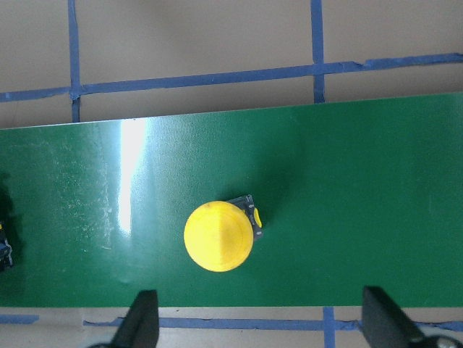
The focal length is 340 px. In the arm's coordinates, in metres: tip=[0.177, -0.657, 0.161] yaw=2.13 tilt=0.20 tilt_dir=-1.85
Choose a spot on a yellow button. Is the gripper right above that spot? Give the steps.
Yellow button: at (218, 237)
Where the gripper would land: (266, 254)
Offset right in the image ≈ -0.026 m
Offset up in the image ≈ 0.022 m
Image right, in the arm's axes = (cos(yaw), sin(yaw)) = (cos(2.13), sin(2.13)) = (-0.531, 0.848)
Image up, in the arm's axes = (-sin(yaw), cos(yaw)) = (-0.848, -0.531)
Move = offset right · image right + offset up · image up = -0.026 · (-0.531, 0.848) + 0.022 · (-0.848, -0.531) = (-0.005, -0.034) m
New position = tip + move = (0.177, -0.657) + (-0.005, -0.034) = (0.172, -0.691) m
Length of the move = √((-0.005)² + (-0.034)²) = 0.034 m
Lined up (within 0.02 m)? 0.034 ≥ 0.02, so no
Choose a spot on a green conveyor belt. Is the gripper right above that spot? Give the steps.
Green conveyor belt: at (354, 183)
Where the gripper would land: (266, 254)
Offset right in the image ≈ 0.065 m
Offset up in the image ≈ 0.053 m
Image right, in the arm's axes = (cos(yaw), sin(yaw)) = (cos(2.13), sin(2.13)) = (-0.531, 0.848)
Image up, in the arm's axes = (-sin(yaw), cos(yaw)) = (-0.848, -0.531)
Move = offset right · image right + offset up · image up = 0.065 · (-0.531, 0.848) + 0.053 · (-0.848, -0.531) = (-0.079, 0.027) m
New position = tip + move = (0.177, -0.657) + (-0.079, 0.027) = (0.098, -0.630) m
Length of the move = √((-0.079)² + 0.027²) = 0.083 m
Lined up (within 0.02 m)? 0.083 ≥ 0.02, so no
